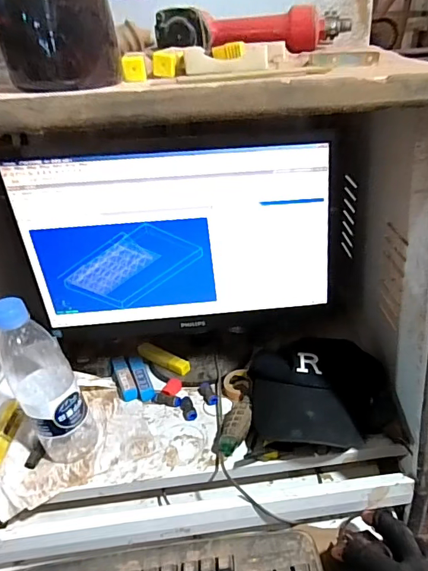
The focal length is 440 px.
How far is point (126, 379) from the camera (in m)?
0.660
